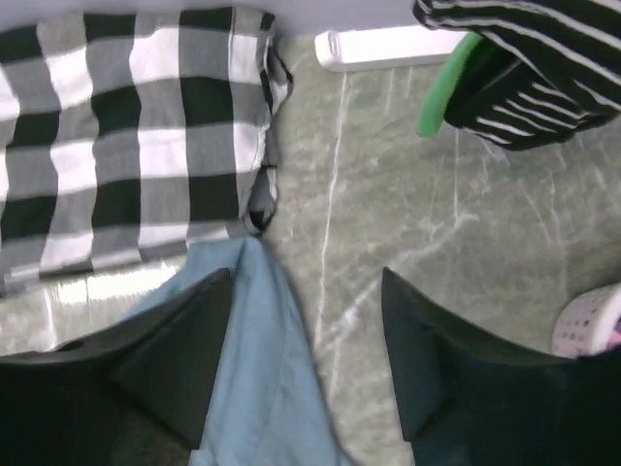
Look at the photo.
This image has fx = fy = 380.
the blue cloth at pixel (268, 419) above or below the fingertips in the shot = below
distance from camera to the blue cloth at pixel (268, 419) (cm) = 33.0
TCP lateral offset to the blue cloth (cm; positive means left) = 3.8
